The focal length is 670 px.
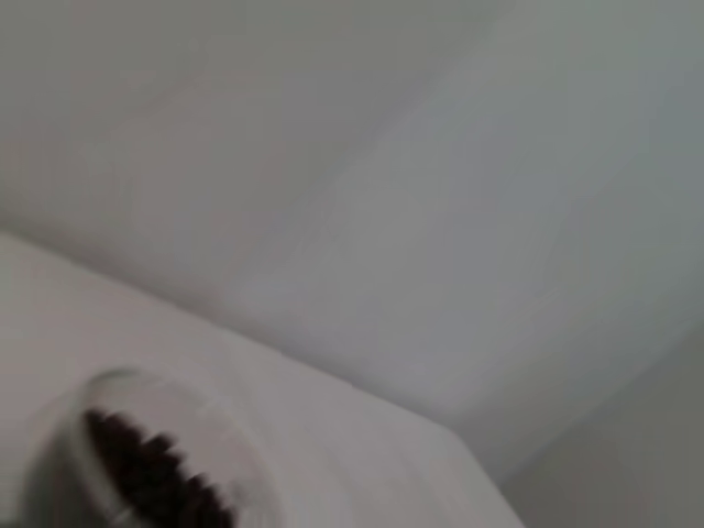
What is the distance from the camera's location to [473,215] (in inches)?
25.05

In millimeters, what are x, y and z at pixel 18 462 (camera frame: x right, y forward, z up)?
(-139, 289, -84)

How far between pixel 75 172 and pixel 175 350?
0.452 ft

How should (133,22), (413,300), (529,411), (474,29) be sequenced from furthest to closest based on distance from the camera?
(529,411)
(413,300)
(474,29)
(133,22)

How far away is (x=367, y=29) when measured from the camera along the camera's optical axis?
17.51 inches

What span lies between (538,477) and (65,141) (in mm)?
990

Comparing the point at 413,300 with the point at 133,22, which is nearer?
the point at 133,22

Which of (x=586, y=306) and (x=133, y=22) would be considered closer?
(x=133, y=22)

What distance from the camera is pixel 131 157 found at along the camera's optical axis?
0.42 meters

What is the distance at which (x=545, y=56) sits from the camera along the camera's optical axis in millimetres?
542

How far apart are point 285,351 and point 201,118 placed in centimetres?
27.2

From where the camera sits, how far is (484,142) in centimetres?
57.5

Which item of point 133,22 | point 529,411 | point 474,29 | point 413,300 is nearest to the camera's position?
point 133,22

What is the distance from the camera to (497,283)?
0.73m

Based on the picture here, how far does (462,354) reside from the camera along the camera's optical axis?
80.5 centimetres

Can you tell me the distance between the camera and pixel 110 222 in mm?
446

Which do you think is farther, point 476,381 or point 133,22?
point 476,381

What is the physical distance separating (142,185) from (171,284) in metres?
0.09

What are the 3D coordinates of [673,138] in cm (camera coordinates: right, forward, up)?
(34.3, 70.6, 13.5)

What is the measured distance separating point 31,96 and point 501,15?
1.065ft

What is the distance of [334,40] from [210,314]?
0.24 meters

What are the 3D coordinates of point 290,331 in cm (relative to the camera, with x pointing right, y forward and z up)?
(-5.0, 61.9, -6.0)

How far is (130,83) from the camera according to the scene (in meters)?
0.39
